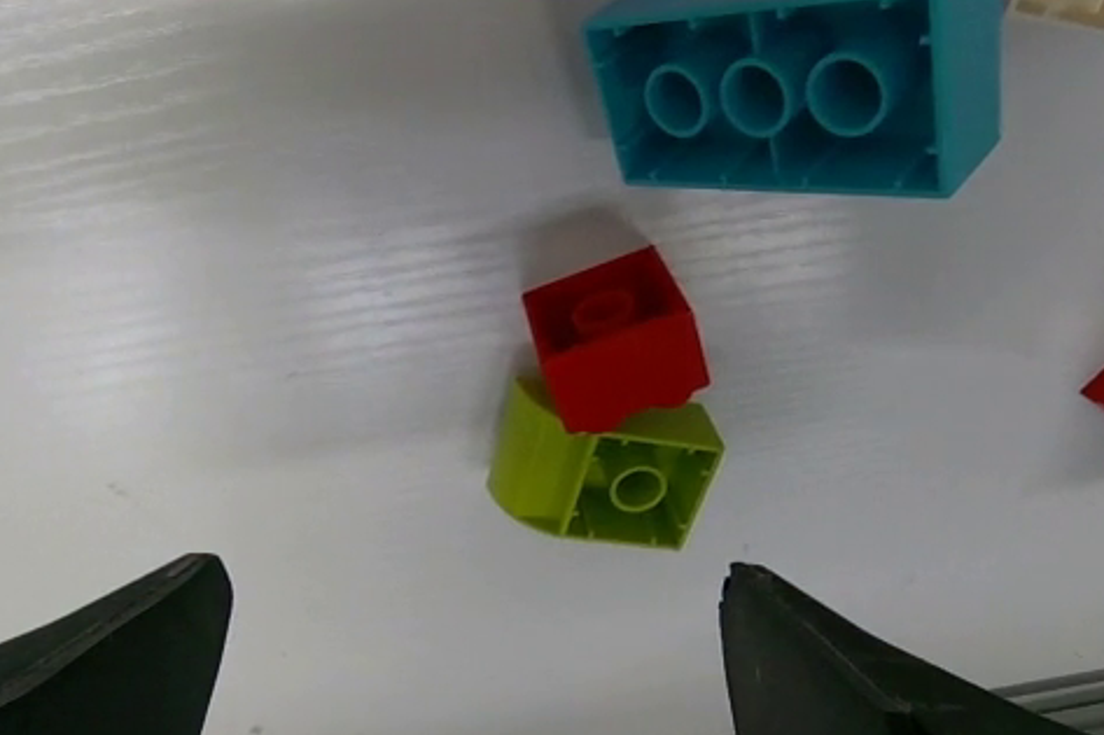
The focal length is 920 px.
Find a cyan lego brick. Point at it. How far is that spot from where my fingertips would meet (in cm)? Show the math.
Where the fingertips would meet: at (462, 580), depth ≈ 14.9 cm
Cyan lego brick: at (829, 71), depth ≈ 13.9 cm
Forward = object depth − fingertip depth = 13.9 − 14.9 = -1.0 cm
Right of the fingertips ≈ 5.7 cm
Down from the fingertips ≈ -7.9 cm
Total distance = √(forward² + right² + down²) = √((-1.0)² + 5.7² + (-7.9)²) = 9.8 cm
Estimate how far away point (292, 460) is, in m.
0.225
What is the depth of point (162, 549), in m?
0.237
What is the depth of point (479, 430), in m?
0.225
